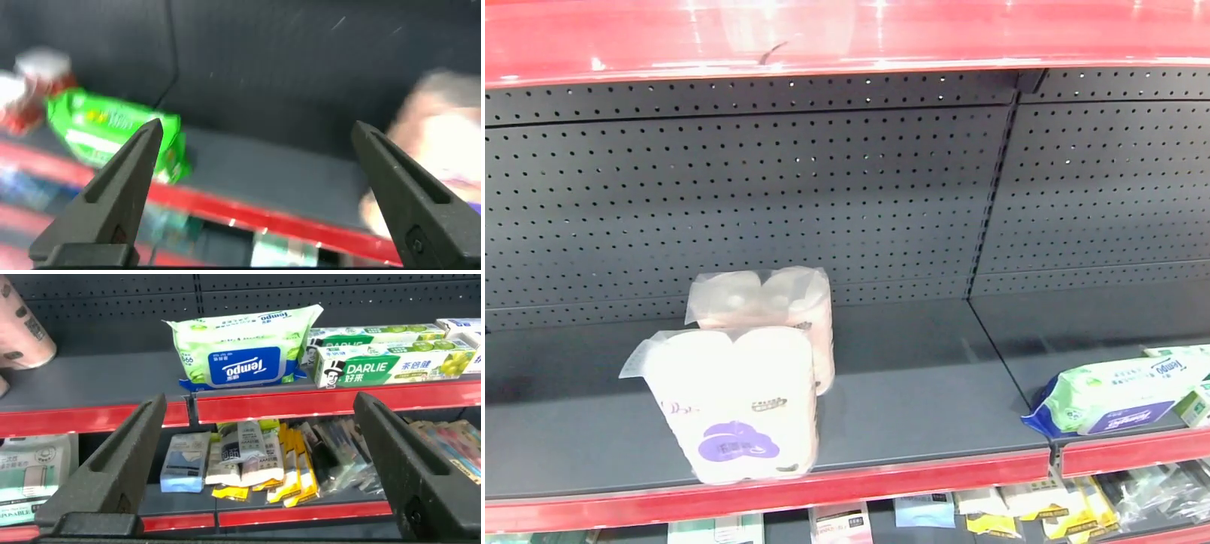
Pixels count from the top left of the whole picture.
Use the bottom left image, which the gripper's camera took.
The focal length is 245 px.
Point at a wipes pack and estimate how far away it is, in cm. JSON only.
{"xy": [240, 349], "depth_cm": 32.6}
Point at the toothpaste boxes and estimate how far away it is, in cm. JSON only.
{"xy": [391, 360], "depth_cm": 34.8}
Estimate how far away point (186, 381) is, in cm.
39.7
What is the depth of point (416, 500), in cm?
7.9
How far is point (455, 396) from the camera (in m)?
0.384
